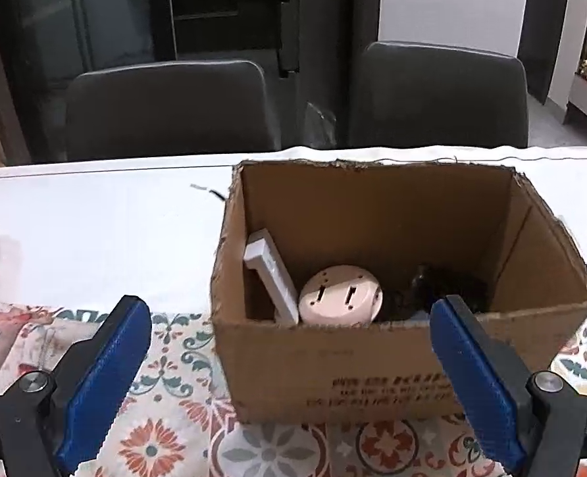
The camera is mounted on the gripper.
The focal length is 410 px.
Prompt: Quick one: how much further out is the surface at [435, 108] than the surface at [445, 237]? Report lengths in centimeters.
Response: 38.8

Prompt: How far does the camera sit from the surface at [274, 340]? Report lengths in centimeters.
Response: 20.1

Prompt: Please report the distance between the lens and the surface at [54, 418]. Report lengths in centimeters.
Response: 6.7

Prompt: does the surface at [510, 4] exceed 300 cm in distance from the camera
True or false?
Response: false

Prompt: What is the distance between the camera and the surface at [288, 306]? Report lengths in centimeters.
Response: 31.7

